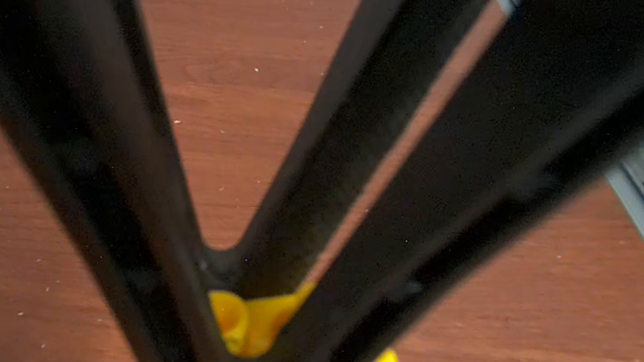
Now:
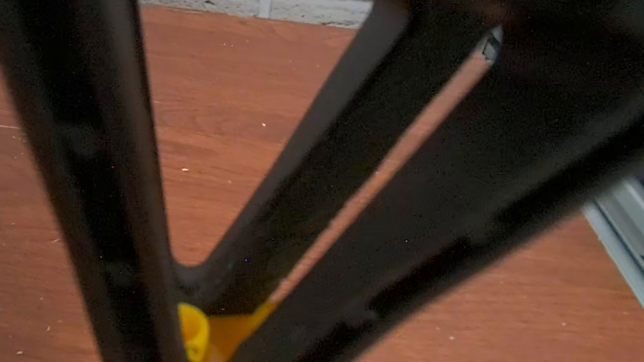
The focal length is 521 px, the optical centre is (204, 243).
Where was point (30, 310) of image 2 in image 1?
[28, 272]
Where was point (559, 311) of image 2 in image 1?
[555, 244]
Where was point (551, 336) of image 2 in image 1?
[546, 270]
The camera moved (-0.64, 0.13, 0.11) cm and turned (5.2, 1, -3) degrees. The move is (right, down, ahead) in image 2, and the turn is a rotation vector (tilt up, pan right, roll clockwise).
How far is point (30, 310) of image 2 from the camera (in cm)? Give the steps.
Match in image 1: (28, 272)
Lens distortion: small
With the camera's turn undone = (28, 272) rotated by (-5.2, -1, 3) degrees = (14, 310)
Parallax in x = 14 - 30 = -16 px
Pixels from centre = 14 - 204 = -190 px
Depth = (focal length * move right - pixels from centre * move ahead) / parallax = (521 * (-0.64) - (-190) * 0.11) / (-16) = (-333.44 - (-20.9)) / (-16) = -312.54 / (-16) = 19.5 cm
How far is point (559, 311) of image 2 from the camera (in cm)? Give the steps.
Match in image 1: (555, 244)
Lens distortion: small
With the camera's turn undone = (555, 244) rotated by (-5.2, -1, 3) degrees = (542, 309)
Parallax in x = 542 - 559 = -17 px
Pixels from centre = 542 - 204 = 338 px
Depth = (focal length * move right - pixels from centre * move ahead) / parallax = (521 * (-0.64) - 338 * 0.11) / (-17) = (-333.44 - 37.18) / (-17) = -370.62 / (-17) = 21.8 cm
